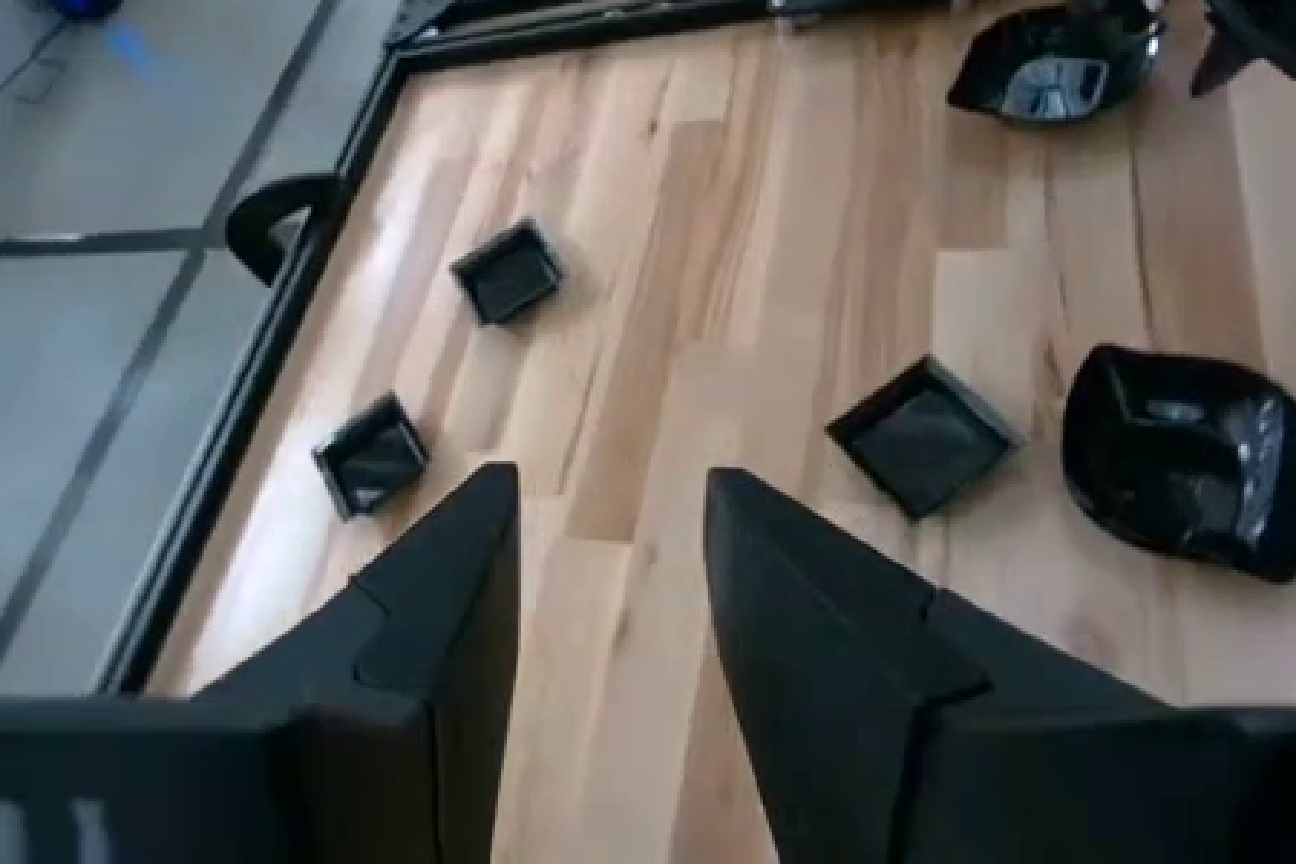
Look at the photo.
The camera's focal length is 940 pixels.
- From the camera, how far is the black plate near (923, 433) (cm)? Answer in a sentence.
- Seen from the camera, the black plate near (923, 433) lies at a depth of 42.7 cm.
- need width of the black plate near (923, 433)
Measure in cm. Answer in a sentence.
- The true width of the black plate near (923, 433) is 6.1 cm.
